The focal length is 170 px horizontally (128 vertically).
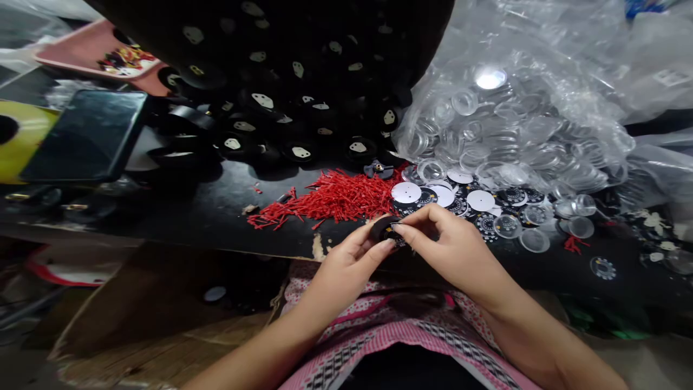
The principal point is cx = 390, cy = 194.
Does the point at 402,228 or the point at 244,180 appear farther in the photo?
the point at 244,180

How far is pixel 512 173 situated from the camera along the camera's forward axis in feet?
0.924

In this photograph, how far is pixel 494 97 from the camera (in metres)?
0.286

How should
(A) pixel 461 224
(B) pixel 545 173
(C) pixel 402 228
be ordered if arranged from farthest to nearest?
(B) pixel 545 173
(C) pixel 402 228
(A) pixel 461 224

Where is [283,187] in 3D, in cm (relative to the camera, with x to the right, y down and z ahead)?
(-16.3, -1.5, 26.7)

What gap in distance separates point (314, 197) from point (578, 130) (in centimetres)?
48.6

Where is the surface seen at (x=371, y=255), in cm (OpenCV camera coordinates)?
(-2.0, 8.6, 17.9)

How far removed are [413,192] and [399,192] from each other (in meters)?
0.023

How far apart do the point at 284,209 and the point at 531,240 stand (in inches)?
15.04

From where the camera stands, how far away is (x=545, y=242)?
27.8 centimetres

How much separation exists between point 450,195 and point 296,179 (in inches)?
9.64

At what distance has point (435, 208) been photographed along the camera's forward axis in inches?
7.03

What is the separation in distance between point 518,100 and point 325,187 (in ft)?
1.200

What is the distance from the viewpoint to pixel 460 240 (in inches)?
6.11

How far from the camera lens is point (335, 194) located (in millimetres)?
247

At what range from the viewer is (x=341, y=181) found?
10.16 inches

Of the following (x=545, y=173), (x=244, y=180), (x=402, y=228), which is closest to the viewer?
(x=402, y=228)

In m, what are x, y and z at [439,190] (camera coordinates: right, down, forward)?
(0.077, -0.009, 0.275)

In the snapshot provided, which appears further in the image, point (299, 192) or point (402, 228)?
point (299, 192)

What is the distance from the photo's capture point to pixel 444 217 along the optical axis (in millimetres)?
170

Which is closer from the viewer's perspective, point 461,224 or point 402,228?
point 461,224

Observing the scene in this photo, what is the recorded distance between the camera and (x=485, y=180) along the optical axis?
0.968 feet

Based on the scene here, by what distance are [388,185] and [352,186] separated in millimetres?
54
